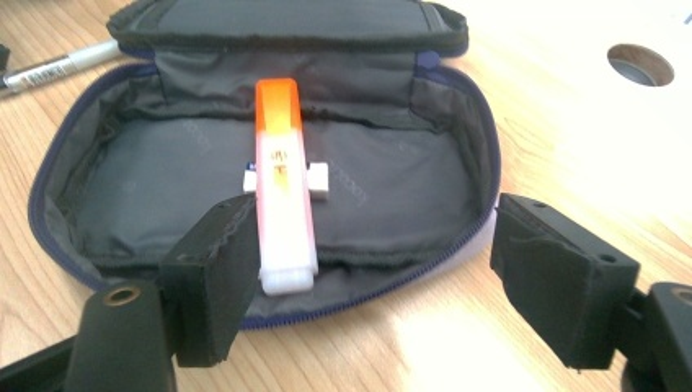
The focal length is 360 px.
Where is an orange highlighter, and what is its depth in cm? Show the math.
Pixel: (284, 211)
Edges: (257, 187), (306, 185)
Size in pixels = √((306 - 257)² + (187 - 185)²) = 49 px
True size ≈ 2.3 cm
Distance = focal length × true size / size in pixels = 360 × 2.3 / 49 = 16.9 cm
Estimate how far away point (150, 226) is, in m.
0.171
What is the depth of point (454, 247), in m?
0.141
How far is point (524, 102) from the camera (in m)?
0.245
